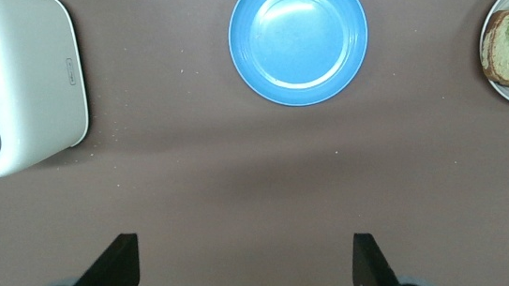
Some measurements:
Q1. The white toaster sideways from the fingers: how far (inches)? Leave out the unit. Use signs: + is right.
A1. -10.6

Q2. How far do I shift left or right to line up with the blue plate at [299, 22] (inches)? Leave out the unit. Positive means right.
A2. 2.1

Q3. How far does the arm still need to advance before the fingertips are even with the white toaster (inches)? Leave out the unit.
A3. 10.0

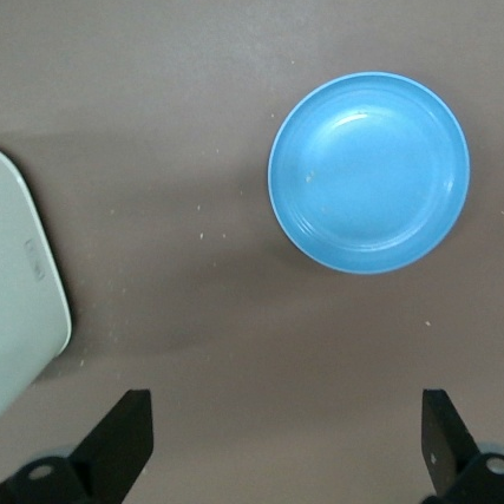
Q4. The blue plate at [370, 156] sideways from the fingers: how far (inches)? Leave out the unit. Use signs: + is right.
A4. 2.4

Q5. How far does the arm still need to advance before the fingertips are even with the blue plate (inches)? Leave out the unit.
A5. 12.0

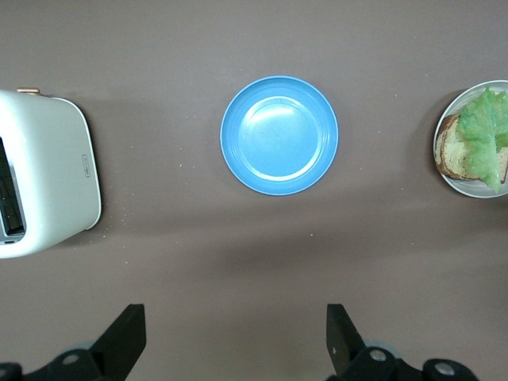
Q6. The toaster sideways from the fingers: how far (inches)? Leave out the unit. Count right as positive.
A6. -10.6

Q7. How far does the arm still need to advance before the fingertips are even with the toaster (inches)? Leave out the unit.
A7. 10.0

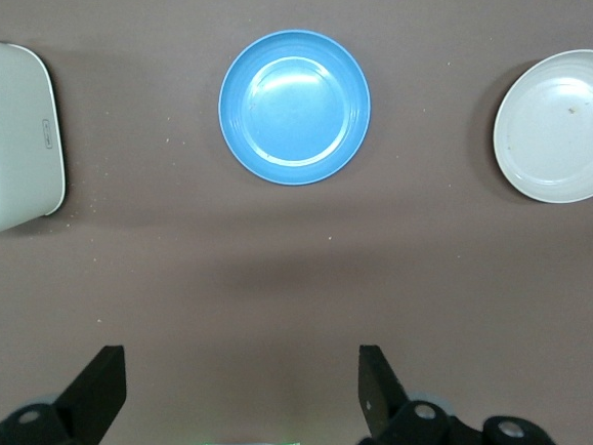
Q8. The blue plate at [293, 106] sideways from the fingers: how far (inches)? Leave out the unit. Use signs: + is right.
A8. 1.7

Q9. How far does the arm still need to advance before the fingertips are even with the blue plate (inches)? Leave out the unit.
A9. 15.2

